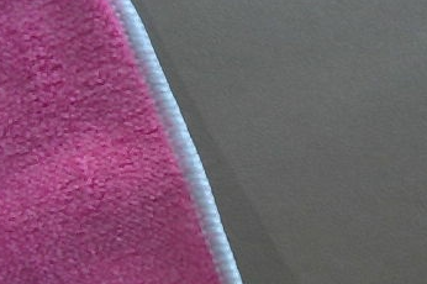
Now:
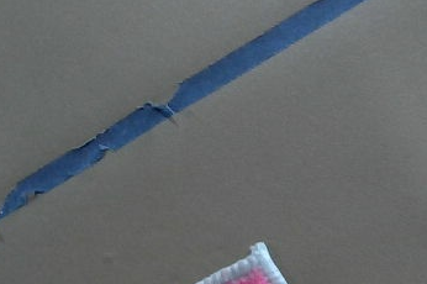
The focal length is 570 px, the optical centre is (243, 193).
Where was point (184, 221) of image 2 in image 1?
out of view
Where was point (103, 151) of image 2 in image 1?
out of view
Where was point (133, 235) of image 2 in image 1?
out of view
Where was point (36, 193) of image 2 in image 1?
out of view
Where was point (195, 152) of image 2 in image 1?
out of view
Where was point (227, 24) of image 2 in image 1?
out of view
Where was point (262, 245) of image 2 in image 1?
out of view
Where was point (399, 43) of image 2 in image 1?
out of view
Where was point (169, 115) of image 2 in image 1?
out of view
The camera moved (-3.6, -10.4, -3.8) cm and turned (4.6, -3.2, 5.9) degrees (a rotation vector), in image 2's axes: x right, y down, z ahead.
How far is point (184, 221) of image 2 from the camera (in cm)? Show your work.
In image 1: out of view, so can't triangulate
Depth ≈ 22.9 cm
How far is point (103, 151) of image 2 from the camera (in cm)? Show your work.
In image 1: out of view, so can't triangulate
Depth ≈ 23.6 cm
